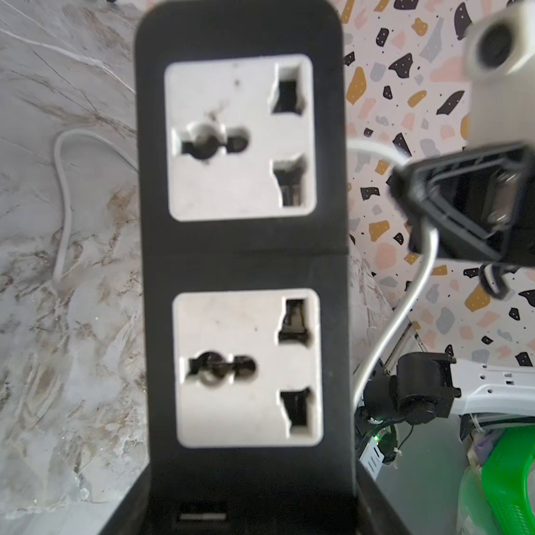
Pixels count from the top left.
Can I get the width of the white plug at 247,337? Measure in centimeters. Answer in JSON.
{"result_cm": 3.0}
